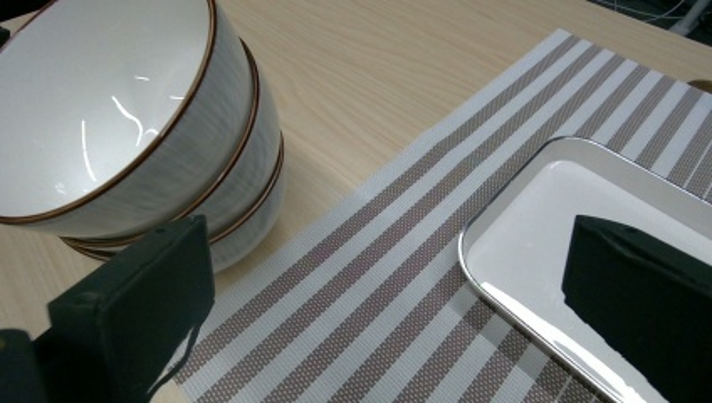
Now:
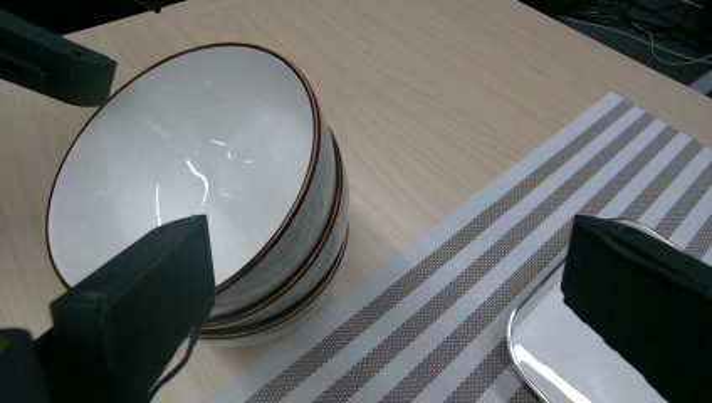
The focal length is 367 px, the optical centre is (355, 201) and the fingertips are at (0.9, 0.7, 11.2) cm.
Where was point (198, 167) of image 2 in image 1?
[126, 106]
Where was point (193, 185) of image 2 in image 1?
[125, 127]
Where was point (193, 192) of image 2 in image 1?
[126, 134]
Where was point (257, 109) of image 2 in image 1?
[180, 41]
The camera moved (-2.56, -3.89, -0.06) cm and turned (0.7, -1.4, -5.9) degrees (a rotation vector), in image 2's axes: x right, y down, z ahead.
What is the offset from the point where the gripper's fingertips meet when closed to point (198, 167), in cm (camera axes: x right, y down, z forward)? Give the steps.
In image 1: (126, 106)
Lens distortion: small
With the camera's turn undone = (126, 106) rotated by (-0.7, 1.4, 5.9) degrees = (149, 90)
Parallax in y = 90 − 167 = -77 px
Pixels from centre = 90 − 201 = -111 px
Depth = (focal length × move down − pixels from centre × move ahead) / parallax = (367 × (-3.89) − (-111) × (-0.06)) / (-77) = (-1427.63 − 6.66) / (-77) = -1434.29 / (-77) = 18.6 cm
Right of the camera = (x − centre x) × depth / focal length = (198 − 355) × 18.6 / 367 = -8.0 cm
Down from the camera = (y − centre y) × depth / focal length = (167 − 201) × 18.6 / 367 = -1.7 cm
From the fingertips = (right, down, depth) − fingertips = (-8.0, -1.7, 18.6) − (0.9, 0.7, 11.2) = (-8.9, -2.4, 7.4) cm
Between the fingers? no
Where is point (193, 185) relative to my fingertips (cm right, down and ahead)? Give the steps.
In image 1: (125, 127)
Lens distortion: small
With the camera's turn undone = (125, 127) rotated by (-0.7, 1.4, 5.9) degrees = (146, 110)
Parallax in y = 110 − 185 = -75 px
Pixels from centre = 110 − 201 = -91 px
Depth = (focal length × move down − pixels from centre × move ahead) / parallax = (367 × (-3.89) − (-91) × (-0.06)) / (-75) = (-1427.63 − 5.46) / (-75) = -1433.09 / (-75) = 19.1 cm
Right of the camera = (x − centre x) × depth / focal length = (193 − 355) × 19.1 / 367 = -8.4 cm
Down from the camera = (y − centre y) × depth / focal length = (185 − 201) × 19.1 / 367 = -0.8 cm
From the fingertips = (right, down, depth) − fingertips = (-8.4, -0.8, 19.1) − (0.9, 0.7, 11.2) = (-9.3, -1.5, 7.9) cm
Between the fingers? no
